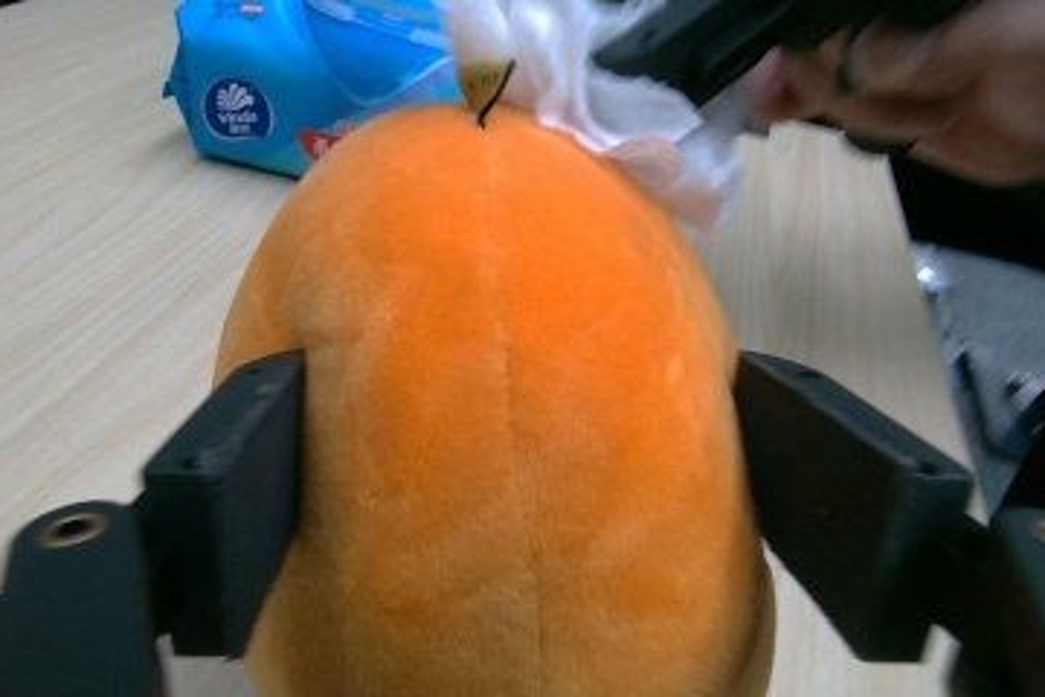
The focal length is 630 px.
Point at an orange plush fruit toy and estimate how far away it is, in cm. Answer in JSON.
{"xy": [503, 405], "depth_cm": 7.3}
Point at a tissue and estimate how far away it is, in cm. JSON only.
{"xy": [602, 88], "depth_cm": 12.0}
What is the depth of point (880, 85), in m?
0.148
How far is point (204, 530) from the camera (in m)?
0.061
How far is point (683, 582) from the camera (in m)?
0.072
